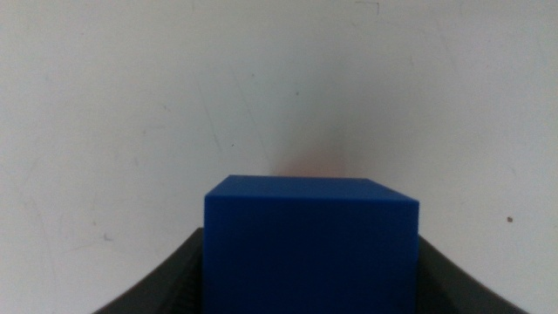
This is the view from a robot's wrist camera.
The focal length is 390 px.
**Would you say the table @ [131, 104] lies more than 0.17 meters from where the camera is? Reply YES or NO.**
YES

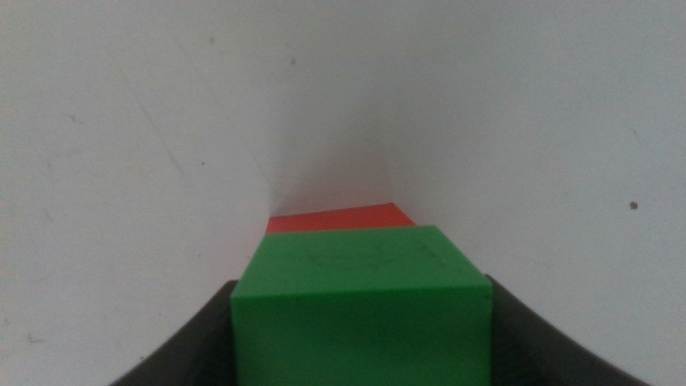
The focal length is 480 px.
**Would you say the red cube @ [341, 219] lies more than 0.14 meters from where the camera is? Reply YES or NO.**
YES

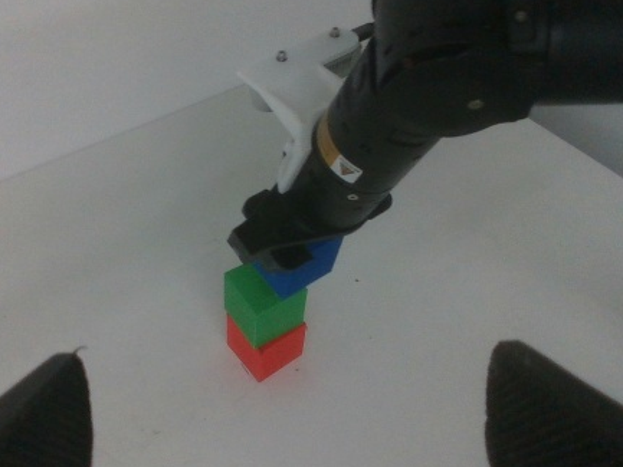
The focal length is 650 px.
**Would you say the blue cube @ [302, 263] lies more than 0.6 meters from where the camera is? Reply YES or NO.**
NO

